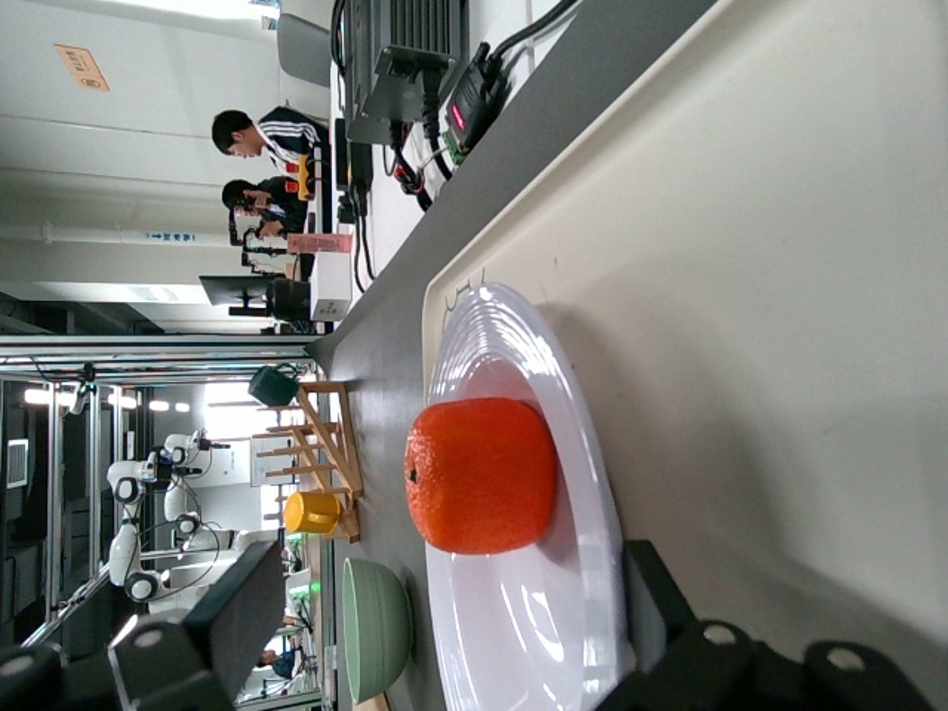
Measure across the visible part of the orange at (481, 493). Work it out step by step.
Actual span ≈ 6.2 cm
Edge pixels: (481, 399), (481, 553)
Span in the image = 553 - 399 = 154 px
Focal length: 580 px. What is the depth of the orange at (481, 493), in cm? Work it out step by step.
Distance from the camera = focal length * actual span / span in the image = 580 * 6.2 / 154 = 23.4 cm
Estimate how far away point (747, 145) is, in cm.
14.8
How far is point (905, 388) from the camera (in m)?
0.11
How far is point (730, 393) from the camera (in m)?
0.15
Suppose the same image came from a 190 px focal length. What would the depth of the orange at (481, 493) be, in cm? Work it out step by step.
Distance from the camera = focal length * actual span / span in the image = 190 * 6.2 / 154 = 7.6 cm
